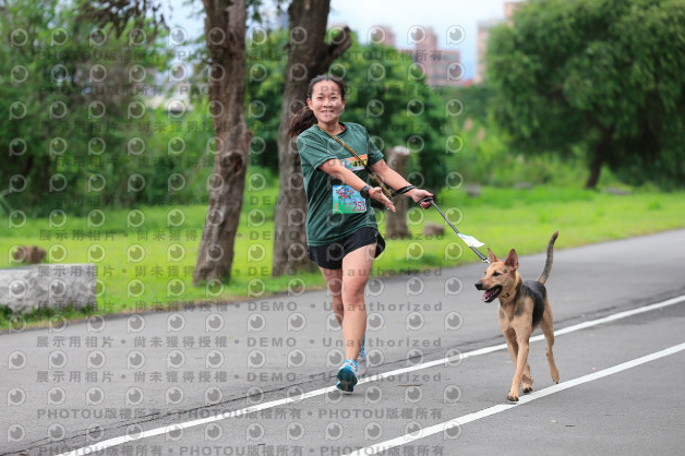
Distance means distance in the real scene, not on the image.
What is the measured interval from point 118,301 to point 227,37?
3.93 meters

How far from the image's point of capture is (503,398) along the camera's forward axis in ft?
24.3

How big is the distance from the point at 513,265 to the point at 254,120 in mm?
24517

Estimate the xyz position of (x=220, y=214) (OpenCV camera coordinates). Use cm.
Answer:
(-167, -19, 1418)

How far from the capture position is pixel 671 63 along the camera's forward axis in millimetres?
42947

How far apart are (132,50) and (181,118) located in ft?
28.4

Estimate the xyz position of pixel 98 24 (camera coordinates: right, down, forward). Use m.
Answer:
(-3.85, -3.21, 16.28)

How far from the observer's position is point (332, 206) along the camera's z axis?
762 centimetres

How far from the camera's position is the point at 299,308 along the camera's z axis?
12367 millimetres

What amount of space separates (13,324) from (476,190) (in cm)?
3285

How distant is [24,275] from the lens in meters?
11.1

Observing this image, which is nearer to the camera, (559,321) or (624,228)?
(559,321)

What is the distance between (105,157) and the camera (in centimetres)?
2813

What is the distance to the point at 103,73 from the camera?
28253mm

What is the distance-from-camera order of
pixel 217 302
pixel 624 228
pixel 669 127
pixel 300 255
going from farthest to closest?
pixel 669 127 → pixel 624 228 → pixel 300 255 → pixel 217 302

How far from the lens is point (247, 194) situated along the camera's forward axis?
127 ft

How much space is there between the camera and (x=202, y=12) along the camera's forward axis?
53.5 ft

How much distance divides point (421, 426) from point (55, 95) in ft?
74.9

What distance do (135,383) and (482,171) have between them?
1672 inches

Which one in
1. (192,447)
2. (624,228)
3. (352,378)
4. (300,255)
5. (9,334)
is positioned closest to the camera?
(192,447)

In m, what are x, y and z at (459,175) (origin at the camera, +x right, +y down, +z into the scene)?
(4.94, -2.23, 43.43)

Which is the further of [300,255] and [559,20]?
[559,20]

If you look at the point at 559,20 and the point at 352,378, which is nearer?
the point at 352,378
